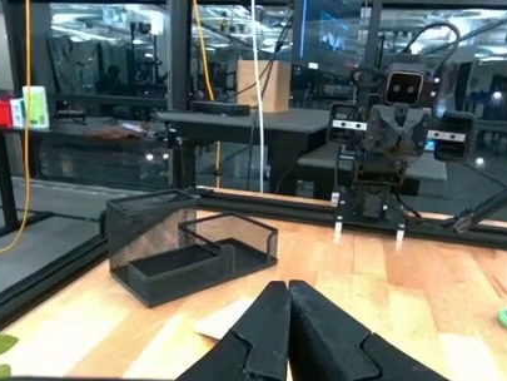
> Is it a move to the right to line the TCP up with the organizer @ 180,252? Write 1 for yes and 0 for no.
0
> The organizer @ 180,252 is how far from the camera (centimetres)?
53.7 cm.
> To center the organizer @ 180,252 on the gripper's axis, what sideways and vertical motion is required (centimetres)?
9.9 cm left, then 15.6 cm down.
